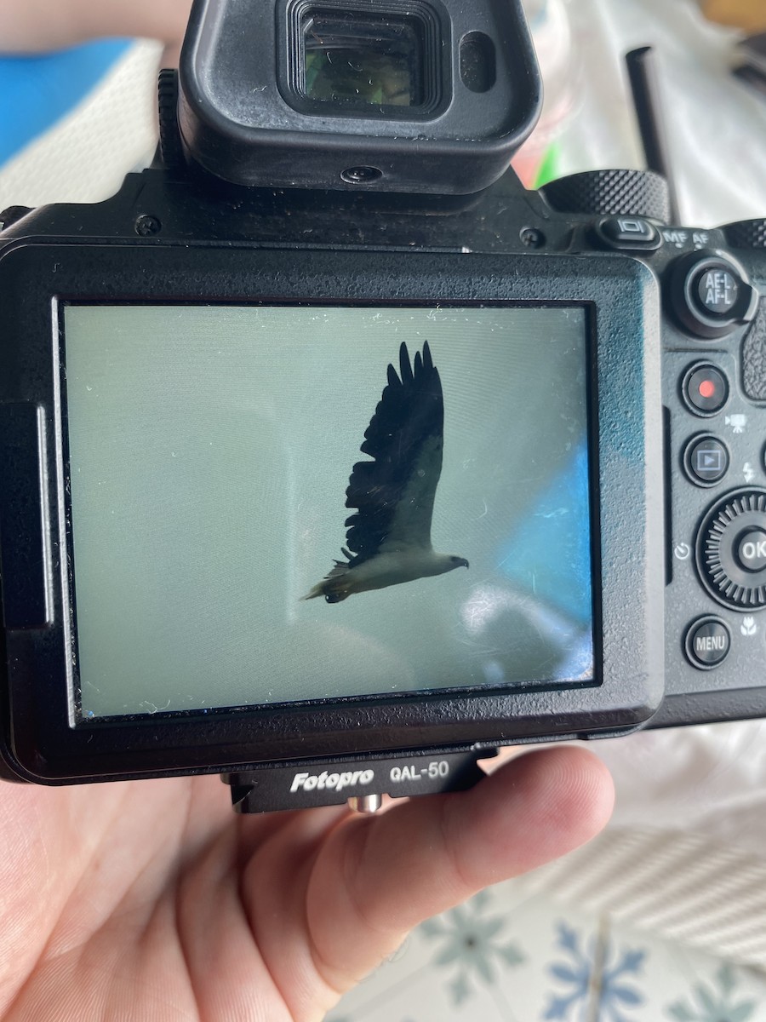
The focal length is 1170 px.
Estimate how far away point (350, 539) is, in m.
0.143
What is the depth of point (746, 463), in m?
0.158
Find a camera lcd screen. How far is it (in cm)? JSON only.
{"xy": [323, 501], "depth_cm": 14.2}
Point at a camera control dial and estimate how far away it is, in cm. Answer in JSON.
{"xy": [611, 194], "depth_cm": 15.9}
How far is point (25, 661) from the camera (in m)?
0.135
